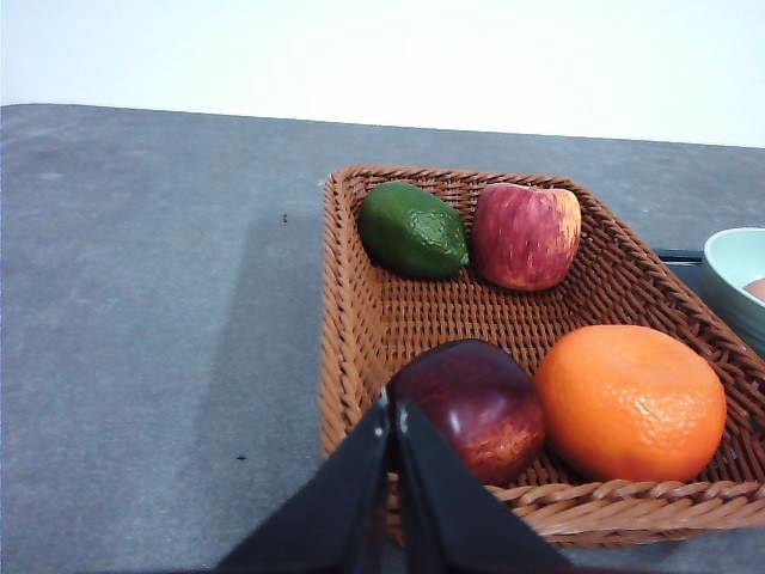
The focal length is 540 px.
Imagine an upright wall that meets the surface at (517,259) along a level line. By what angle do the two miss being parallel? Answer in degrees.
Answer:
7
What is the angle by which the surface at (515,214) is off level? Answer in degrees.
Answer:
54
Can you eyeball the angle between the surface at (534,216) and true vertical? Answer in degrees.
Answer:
38
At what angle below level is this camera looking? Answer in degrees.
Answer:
33
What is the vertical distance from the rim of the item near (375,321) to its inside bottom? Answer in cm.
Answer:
6
